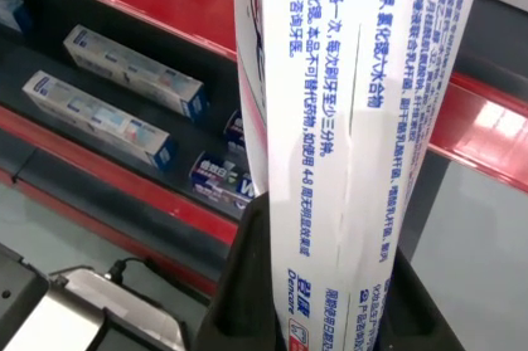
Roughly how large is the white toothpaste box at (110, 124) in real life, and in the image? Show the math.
Real size ≈ 24.3 cm
Opposite edges: (27, 83), (172, 155)
Size in pixels = √((172 − 27)² + (155 − 83)²) = 162 px
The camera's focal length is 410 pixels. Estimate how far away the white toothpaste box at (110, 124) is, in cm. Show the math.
Distance from the camera = focal length × real size / size in pixels = 410 × 24.3 / 162 = 61.5 cm
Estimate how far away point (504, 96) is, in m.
0.187
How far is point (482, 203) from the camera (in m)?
1.161
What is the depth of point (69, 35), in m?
0.647
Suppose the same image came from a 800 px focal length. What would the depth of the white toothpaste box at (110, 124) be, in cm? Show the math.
Distance from the camera = focal length × real size / size in pixels = 800 × 24.3 / 162 = 120.0 cm
